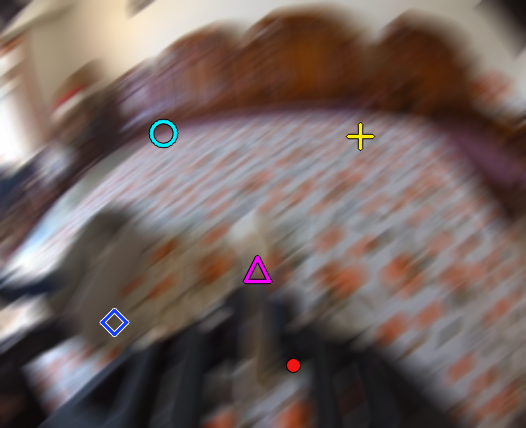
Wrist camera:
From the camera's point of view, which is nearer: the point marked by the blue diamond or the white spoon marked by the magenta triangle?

the white spoon marked by the magenta triangle

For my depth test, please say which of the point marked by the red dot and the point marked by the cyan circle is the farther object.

the point marked by the cyan circle

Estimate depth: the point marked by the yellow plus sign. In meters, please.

approx. 0.425 m

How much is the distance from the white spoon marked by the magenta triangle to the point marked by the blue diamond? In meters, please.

approx. 0.200 m

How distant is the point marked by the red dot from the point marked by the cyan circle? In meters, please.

approx. 1.579 m

